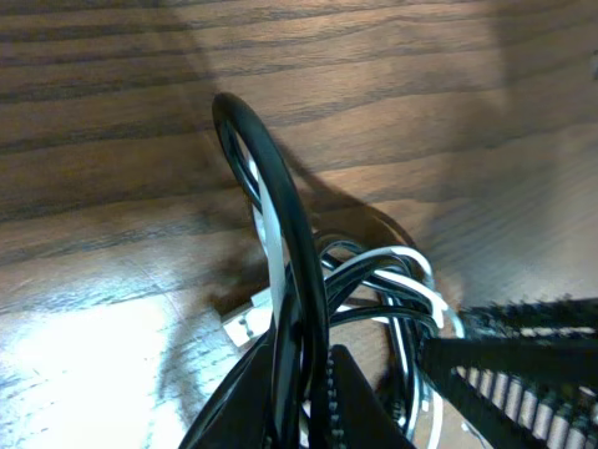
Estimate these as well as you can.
<question>How far do you reckon the spot at x=62, y=293 is from the spot at x=224, y=418 in centimeters? Reply in plain English.</question>
<answer>distance from the spot at x=62, y=293 to the spot at x=224, y=418 is roughly 7.7 cm</answer>
<question>How far do you reckon the spot at x=234, y=266 is from the spot at x=156, y=136 in centimeters? Reply in plain English.</question>
<answer>distance from the spot at x=234, y=266 to the spot at x=156, y=136 is roughly 4.8 cm</answer>
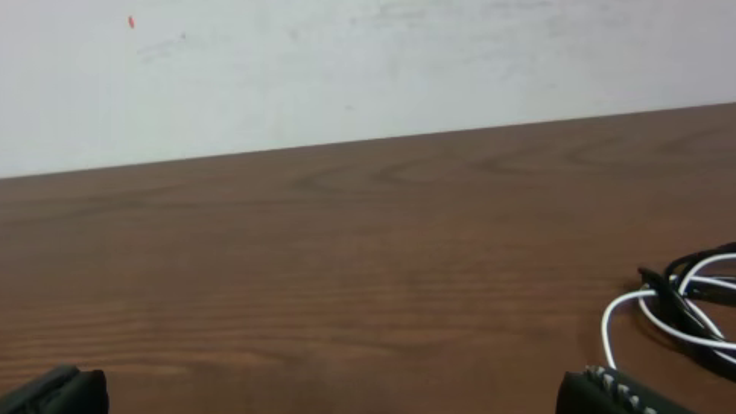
<question>How far do you reckon the spot at x=671, y=213 is from the spot at x=367, y=186 in centimeters? Reply in plain English.</question>
<answer>distance from the spot at x=671, y=213 to the spot at x=367, y=186 is roughly 27.0 cm</answer>
<question>How far do you reckon the spot at x=241, y=394 is from the spot at x=3, y=108 in centimeters? Reply in plain English.</question>
<answer>distance from the spot at x=241, y=394 to the spot at x=3, y=108 is roughly 46.1 cm</answer>
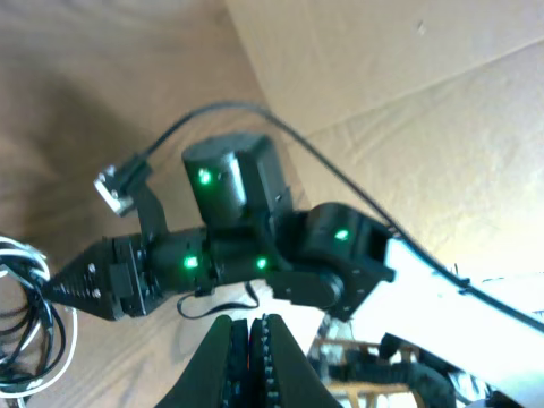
<question>How far do you reckon the spot at x=527, y=180 is from the spot at x=7, y=172 in centimeters? Reply in plain English.</question>
<answer>distance from the spot at x=527, y=180 to the spot at x=7, y=172 is roughly 89.5 cm</answer>
<question>How far do you reckon the spot at x=47, y=33 is from the spot at x=11, y=261 in centimeters? Reply in plain English.</question>
<answer>distance from the spot at x=47, y=33 to the spot at x=11, y=261 is roughly 28.8 cm</answer>
